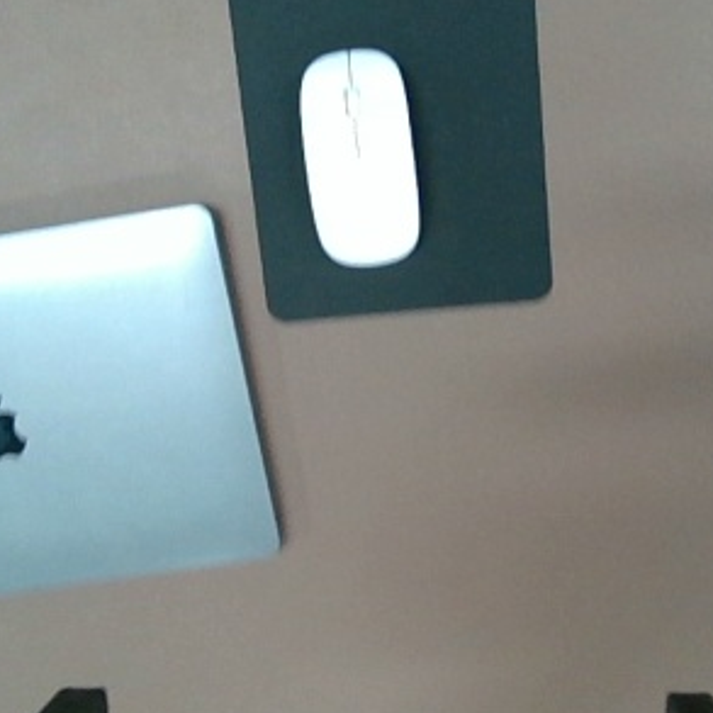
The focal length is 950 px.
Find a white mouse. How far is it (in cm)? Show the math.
Location: (358, 156)
Edges: (345, 49), (373, 266)
Apparent size = √((373 - 345)² + (266 - 49)²) = 219 px
Actual size ≈ 11.6 cm
Distance from the camera = focal length × actual size / apparent size = 950 × 11.6 / 219 = 50.3 cm
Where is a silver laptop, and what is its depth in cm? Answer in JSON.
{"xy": [8, 412], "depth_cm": 55.1}
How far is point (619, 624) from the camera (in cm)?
59.6
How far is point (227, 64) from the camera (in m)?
0.51
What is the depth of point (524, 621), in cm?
59.5
